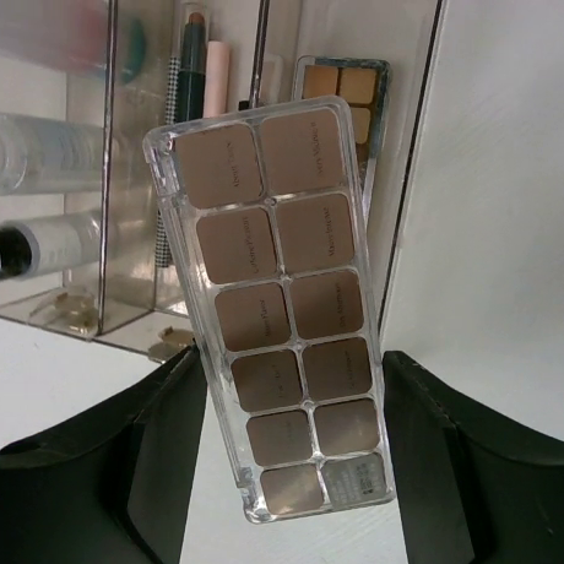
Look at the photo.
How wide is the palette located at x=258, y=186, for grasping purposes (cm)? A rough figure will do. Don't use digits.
Five centimetres
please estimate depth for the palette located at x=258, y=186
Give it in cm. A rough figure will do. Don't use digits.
Twelve centimetres
